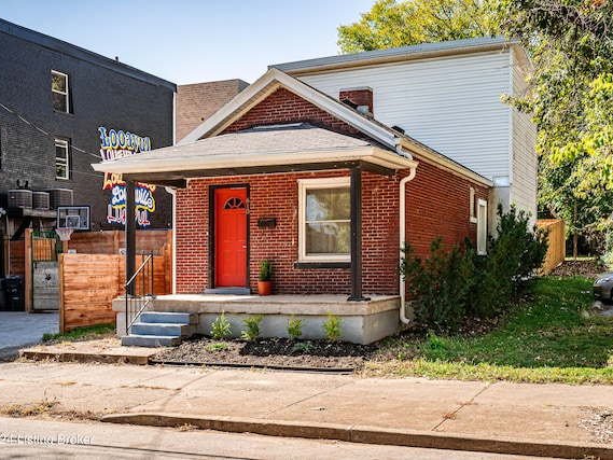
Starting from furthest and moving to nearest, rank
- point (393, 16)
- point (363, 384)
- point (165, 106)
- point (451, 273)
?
point (393, 16) → point (165, 106) → point (451, 273) → point (363, 384)

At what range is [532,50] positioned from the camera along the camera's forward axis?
17.4 meters

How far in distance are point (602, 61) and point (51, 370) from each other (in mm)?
11733

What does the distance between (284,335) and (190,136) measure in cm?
563

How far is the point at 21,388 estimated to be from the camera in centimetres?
997

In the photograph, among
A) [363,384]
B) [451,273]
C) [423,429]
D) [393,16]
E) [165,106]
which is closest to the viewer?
[423,429]

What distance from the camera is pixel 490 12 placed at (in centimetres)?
1613

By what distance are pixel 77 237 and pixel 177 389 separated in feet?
46.8

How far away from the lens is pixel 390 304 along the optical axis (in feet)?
44.1

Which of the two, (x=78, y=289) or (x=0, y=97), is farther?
(x=0, y=97)

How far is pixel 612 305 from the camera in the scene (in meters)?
18.6

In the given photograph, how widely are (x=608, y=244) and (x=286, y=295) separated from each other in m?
18.3

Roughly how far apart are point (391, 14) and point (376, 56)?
18.9 metres

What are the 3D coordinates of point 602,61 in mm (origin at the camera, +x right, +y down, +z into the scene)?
(5881, -3336, 14040)

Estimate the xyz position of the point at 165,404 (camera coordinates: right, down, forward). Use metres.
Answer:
(-1.71, 2.12, 8.68)

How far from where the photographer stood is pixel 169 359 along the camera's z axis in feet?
39.5

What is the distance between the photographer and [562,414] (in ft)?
25.1

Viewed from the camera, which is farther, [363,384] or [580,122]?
[580,122]

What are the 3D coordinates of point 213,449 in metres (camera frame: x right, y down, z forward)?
(-0.89, 2.11, 6.84)

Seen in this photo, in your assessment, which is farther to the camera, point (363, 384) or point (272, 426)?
point (363, 384)

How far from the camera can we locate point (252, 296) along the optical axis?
572 inches

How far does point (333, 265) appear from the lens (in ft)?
47.8

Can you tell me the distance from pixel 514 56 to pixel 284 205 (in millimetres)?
10281
